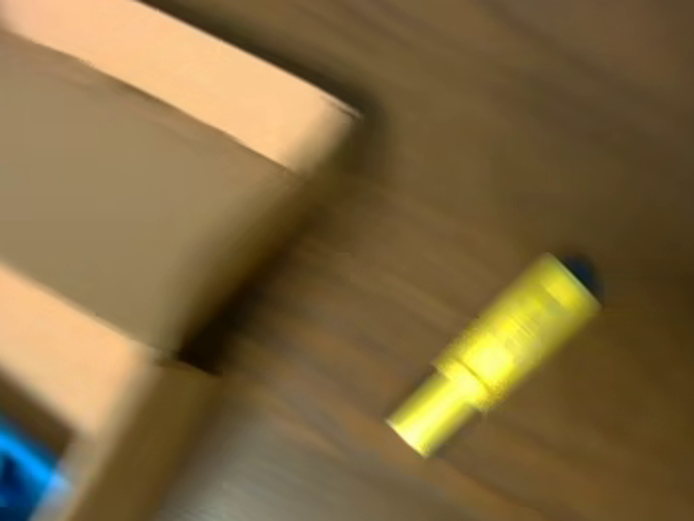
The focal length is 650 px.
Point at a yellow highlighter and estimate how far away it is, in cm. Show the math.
Position in the image: (545, 305)
Opposite edges: (401, 437), (591, 264)
Apparent span = sqrt((591 - 401)**2 + (437 - 264)**2) = 257 px
True span ~ 12.4 cm
Distance = focal length * true span / apparent span = 650 * 12.4 / 257 = 31.4 cm
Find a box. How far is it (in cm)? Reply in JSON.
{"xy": [20, 168], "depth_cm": 25.1}
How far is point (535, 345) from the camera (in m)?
0.295
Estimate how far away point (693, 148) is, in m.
0.315
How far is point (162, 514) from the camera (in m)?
0.307
